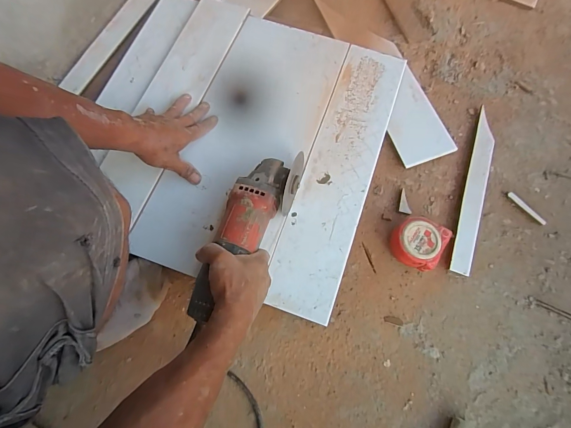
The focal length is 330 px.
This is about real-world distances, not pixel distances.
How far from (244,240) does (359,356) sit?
0.798 ft

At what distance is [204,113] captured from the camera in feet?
1.83

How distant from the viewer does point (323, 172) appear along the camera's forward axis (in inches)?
21.11

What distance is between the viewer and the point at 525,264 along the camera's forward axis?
0.52 meters

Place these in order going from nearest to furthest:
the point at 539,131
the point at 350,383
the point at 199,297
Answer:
the point at 199,297, the point at 350,383, the point at 539,131

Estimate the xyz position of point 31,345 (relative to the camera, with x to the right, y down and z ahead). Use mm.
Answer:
(-156, 81, 200)

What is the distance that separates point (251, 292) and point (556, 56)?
0.75 m

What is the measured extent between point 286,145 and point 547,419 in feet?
1.80

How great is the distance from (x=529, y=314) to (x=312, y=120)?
1.489 feet

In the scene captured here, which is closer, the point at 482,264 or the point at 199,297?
the point at 199,297

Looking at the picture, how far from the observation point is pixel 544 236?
1.733 ft

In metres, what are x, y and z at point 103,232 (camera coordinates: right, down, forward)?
(-0.119, 0.012, 0.213)

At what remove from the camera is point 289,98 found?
58.4 cm

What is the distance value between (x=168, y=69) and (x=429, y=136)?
0.48 meters

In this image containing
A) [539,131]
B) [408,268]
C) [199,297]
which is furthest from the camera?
[539,131]

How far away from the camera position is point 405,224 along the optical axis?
497 millimetres

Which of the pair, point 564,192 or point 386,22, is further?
point 386,22

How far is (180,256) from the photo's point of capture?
0.49 metres

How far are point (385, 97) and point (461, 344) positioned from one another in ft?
1.37

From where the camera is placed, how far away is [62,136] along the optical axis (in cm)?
19.9

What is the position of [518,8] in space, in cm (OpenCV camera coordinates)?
(48.8, -43.0, 68.2)

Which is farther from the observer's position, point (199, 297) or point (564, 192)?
point (564, 192)

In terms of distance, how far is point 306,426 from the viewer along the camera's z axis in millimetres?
453
